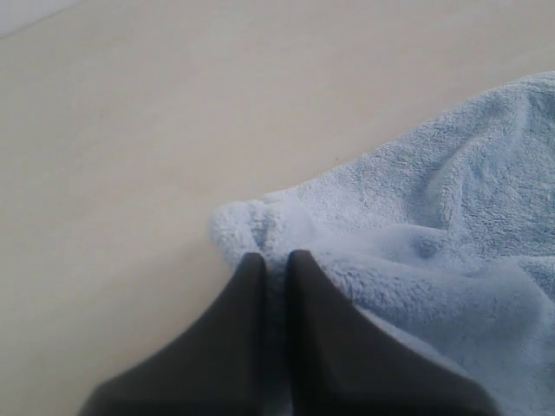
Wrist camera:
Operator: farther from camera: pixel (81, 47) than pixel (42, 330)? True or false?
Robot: True.
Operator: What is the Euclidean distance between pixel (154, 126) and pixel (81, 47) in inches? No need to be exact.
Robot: Approx. 7 inches.
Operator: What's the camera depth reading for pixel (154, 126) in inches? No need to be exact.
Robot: Approx. 18 inches.
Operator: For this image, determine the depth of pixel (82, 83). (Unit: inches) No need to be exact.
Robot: Approx. 20 inches.
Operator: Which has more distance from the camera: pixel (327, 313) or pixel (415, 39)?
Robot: Pixel (415, 39).
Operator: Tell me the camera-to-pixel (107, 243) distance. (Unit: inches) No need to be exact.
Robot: Approx. 16 inches.
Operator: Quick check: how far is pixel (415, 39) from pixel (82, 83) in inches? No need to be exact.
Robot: Approx. 15 inches.
